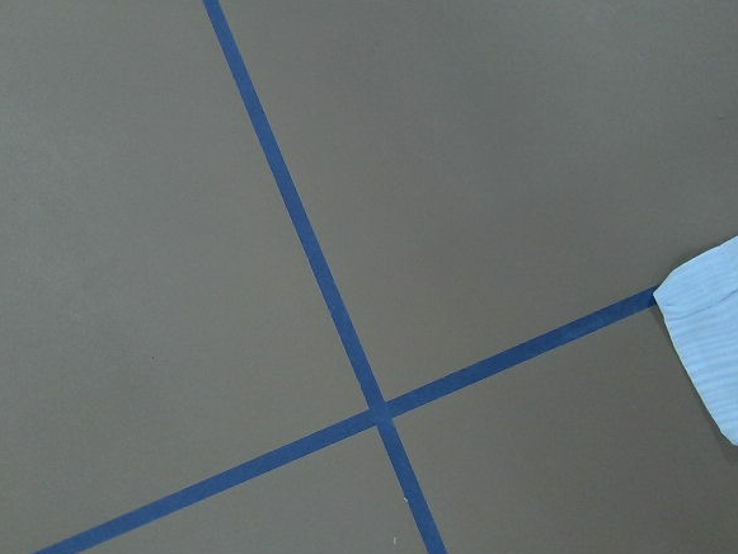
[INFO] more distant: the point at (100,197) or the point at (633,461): the point at (100,197)
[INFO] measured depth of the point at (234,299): 363 millimetres
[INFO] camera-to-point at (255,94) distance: 380 millimetres
